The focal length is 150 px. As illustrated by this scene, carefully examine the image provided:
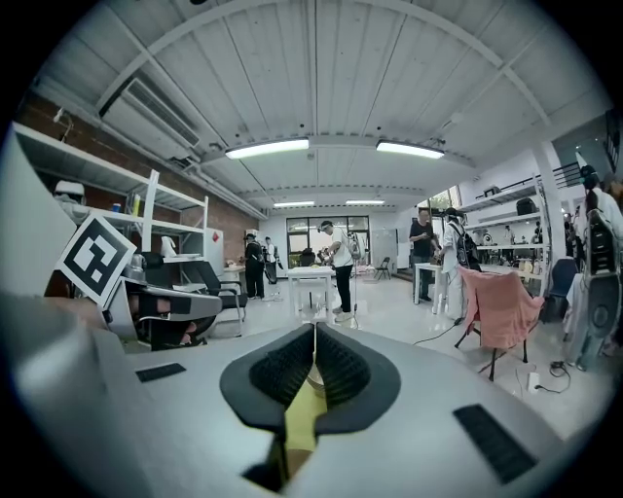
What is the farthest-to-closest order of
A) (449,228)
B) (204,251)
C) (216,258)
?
(216,258)
(204,251)
(449,228)

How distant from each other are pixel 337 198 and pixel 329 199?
273mm

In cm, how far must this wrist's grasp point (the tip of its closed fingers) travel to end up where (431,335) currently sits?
214.8

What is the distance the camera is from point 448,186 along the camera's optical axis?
11.328 ft

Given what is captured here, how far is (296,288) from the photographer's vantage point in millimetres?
2108

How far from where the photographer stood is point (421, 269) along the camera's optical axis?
250.9 cm

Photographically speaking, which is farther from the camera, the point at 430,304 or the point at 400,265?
the point at 400,265

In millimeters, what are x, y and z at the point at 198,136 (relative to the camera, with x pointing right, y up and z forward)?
(-1729, 1660, 1497)

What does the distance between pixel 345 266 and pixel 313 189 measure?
2885 mm

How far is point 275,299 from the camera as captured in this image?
11.154 feet

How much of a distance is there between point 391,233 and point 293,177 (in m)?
3.980

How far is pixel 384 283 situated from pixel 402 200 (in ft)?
10.068

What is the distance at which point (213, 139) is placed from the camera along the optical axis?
1.878m

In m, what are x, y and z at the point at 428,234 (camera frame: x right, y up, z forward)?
(2.165, 0.281, 2.424)

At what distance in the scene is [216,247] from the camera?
249.3 cm

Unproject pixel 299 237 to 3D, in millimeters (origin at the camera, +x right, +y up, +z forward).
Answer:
(-588, 415, 5186)

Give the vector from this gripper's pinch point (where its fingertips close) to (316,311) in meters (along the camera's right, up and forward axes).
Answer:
(0.024, -1.079, 2.452)

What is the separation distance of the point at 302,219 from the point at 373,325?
4.173 metres

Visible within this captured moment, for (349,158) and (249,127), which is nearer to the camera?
(249,127)

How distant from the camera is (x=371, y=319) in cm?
206.8

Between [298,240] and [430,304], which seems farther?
[298,240]

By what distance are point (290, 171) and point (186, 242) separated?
2.690 meters

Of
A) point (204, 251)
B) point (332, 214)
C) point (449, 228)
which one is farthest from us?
point (332, 214)

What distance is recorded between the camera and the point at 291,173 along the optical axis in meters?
3.369

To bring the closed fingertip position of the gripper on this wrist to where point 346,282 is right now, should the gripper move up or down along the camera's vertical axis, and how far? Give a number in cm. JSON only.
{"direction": "down", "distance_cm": 46.9}

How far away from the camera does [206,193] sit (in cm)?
288.7

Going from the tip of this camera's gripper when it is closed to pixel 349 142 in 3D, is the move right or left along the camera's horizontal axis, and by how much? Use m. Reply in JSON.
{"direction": "right", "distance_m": 0.573}
